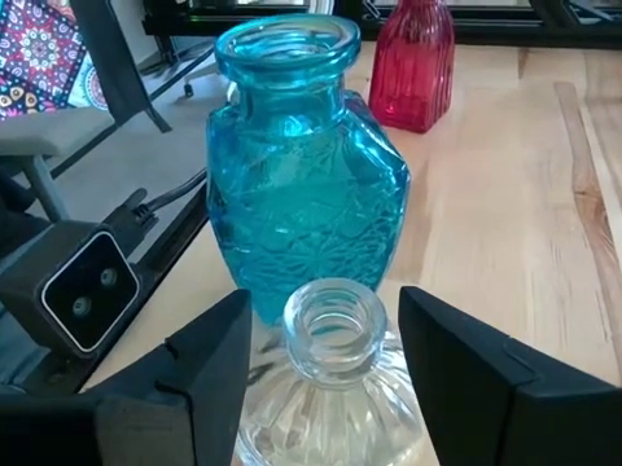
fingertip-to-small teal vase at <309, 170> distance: 0.045 metres
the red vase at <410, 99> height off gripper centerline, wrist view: Up 0.039 metres
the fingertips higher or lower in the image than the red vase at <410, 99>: Lower
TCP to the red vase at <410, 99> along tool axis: 0.233 metres
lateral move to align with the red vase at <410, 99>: Right 0.081 metres
